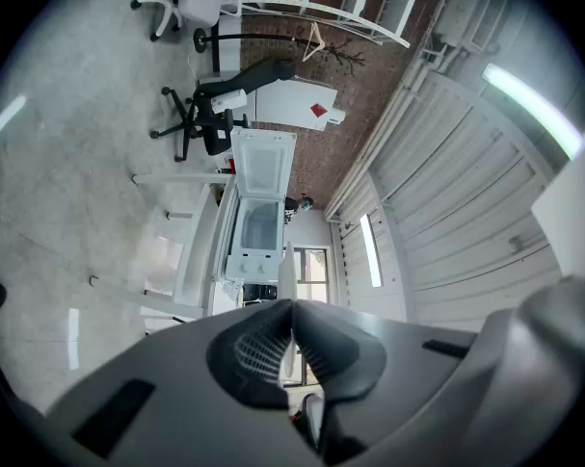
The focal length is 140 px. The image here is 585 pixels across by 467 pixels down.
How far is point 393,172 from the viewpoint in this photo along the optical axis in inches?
78.32

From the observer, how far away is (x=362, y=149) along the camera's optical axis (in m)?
2.200

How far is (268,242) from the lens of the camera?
0.900 m

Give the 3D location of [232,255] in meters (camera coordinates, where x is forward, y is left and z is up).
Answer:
(0.567, 0.244, -0.092)

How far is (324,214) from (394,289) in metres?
2.631

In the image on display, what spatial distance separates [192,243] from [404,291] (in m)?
2.200

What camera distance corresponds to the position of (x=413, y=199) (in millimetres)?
1617

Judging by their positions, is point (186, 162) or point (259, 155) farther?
point (186, 162)

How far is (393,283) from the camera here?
190.2 centimetres

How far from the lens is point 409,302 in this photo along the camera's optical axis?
4.758 feet

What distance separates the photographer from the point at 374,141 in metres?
1.883

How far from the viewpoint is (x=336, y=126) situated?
1949 millimetres

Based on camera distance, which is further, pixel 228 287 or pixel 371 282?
pixel 371 282

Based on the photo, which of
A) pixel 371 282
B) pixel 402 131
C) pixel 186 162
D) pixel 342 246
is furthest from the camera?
pixel 342 246

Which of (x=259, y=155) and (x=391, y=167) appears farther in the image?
(x=391, y=167)

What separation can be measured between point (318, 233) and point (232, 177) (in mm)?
3214

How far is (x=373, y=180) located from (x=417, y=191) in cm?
85.2

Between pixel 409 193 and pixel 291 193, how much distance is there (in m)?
2.417

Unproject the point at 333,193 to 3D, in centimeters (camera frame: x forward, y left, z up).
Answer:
(339.1, -101.3, 98.7)

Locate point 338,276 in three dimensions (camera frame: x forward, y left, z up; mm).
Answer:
(3269, -1084, -1026)

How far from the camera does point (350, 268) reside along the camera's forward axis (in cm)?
315.3

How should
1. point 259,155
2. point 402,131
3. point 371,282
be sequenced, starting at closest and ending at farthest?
point 259,155 < point 402,131 < point 371,282

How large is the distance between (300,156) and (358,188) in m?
1.471
